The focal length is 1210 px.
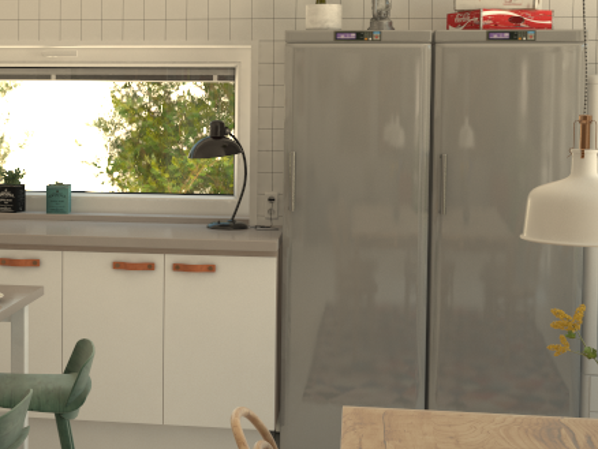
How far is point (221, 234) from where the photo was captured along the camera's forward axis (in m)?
5.00

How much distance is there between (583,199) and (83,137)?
11.8ft

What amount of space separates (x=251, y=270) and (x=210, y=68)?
3.71ft

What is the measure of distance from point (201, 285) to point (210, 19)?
1.23 metres

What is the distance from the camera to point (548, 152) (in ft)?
15.7

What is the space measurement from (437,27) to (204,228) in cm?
132

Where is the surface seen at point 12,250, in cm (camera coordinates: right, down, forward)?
(-117, 11, 488)

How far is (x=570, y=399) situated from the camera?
4.87 metres

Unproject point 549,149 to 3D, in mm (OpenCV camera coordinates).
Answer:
(947, -290, 4773)

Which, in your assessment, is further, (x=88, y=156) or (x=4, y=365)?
(x=88, y=156)

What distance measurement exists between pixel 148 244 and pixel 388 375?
108 cm

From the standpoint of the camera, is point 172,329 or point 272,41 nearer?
point 172,329

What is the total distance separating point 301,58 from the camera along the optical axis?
15.7ft

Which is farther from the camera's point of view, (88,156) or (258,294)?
(88,156)

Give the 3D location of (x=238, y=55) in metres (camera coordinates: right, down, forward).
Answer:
(-0.27, -0.76, 5.45)

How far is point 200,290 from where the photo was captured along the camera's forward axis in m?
4.86

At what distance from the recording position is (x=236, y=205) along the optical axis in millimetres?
5250

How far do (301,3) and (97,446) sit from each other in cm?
208

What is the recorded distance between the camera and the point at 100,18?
17.4 ft

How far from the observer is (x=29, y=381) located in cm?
353

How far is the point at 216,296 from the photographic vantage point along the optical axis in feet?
15.9
